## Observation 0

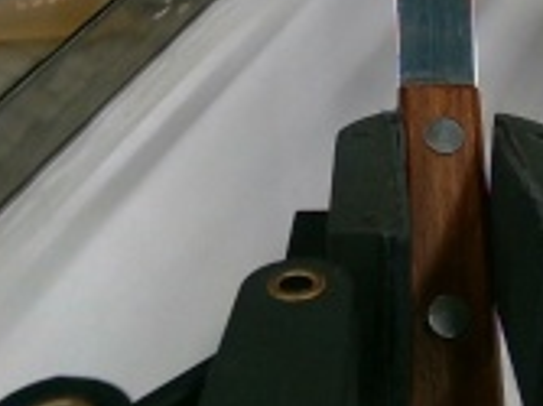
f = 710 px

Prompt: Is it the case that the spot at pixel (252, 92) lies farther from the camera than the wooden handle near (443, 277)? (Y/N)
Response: Y

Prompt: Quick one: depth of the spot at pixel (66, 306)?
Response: 7.9 inches

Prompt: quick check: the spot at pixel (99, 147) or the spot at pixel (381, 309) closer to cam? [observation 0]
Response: The spot at pixel (381, 309)

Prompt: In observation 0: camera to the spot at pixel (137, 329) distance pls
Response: 7.6 inches

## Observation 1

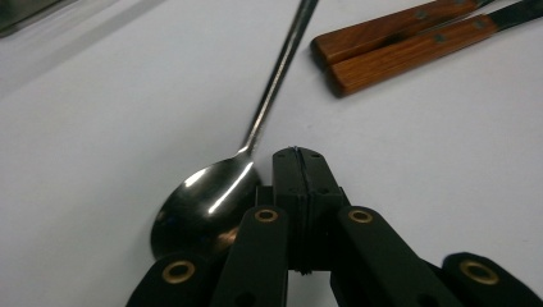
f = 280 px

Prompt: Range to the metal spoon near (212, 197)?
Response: 3.5 inches

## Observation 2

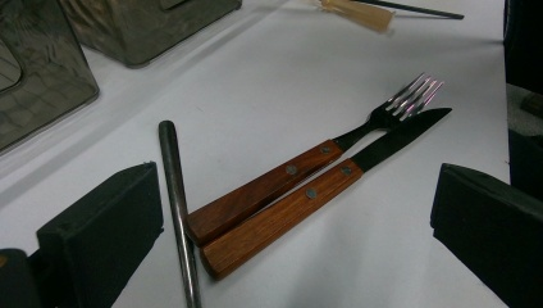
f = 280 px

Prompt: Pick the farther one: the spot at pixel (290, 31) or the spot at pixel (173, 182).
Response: The spot at pixel (290, 31)

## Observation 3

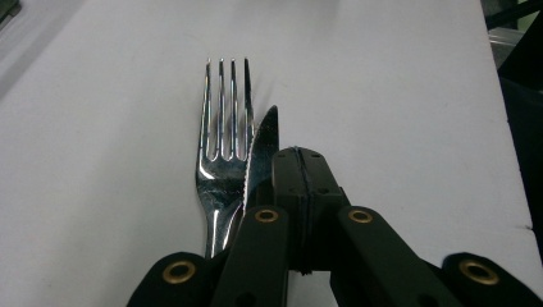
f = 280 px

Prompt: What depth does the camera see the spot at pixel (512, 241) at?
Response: 4.2 inches

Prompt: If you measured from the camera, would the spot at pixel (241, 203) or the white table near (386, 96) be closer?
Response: The spot at pixel (241, 203)

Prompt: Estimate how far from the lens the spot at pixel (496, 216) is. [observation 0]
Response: 3.5 inches

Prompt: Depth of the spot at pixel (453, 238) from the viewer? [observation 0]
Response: 3.6 inches

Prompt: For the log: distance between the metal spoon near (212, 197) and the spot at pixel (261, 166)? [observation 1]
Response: 1.2 inches

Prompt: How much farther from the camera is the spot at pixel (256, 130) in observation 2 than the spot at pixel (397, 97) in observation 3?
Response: 2.0 inches

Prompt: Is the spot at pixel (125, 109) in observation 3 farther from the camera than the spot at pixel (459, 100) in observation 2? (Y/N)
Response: N

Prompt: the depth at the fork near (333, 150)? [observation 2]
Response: 6.7 inches

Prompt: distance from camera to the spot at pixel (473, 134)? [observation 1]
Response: 5.2 inches

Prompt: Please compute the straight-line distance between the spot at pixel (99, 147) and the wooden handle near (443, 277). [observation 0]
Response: 6.4 inches

